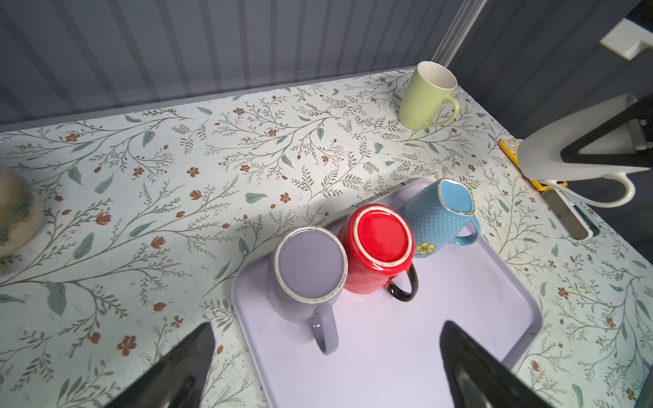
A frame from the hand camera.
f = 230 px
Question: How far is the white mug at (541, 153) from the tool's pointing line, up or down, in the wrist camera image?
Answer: Up: 0.9cm

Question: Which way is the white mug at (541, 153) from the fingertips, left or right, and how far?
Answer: Right: 28.4cm

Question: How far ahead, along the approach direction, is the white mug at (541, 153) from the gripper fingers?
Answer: 23.0cm

